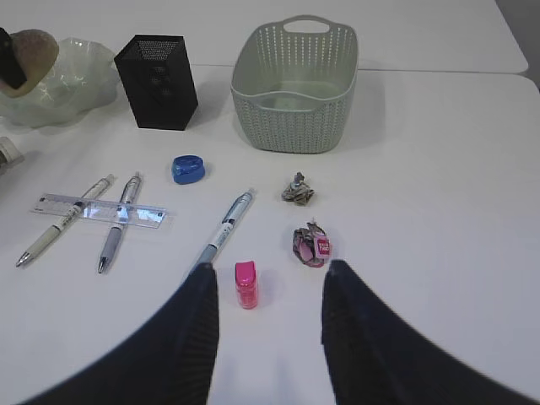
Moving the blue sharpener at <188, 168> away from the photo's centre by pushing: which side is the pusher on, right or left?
right
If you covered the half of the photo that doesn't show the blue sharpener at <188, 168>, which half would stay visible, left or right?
left
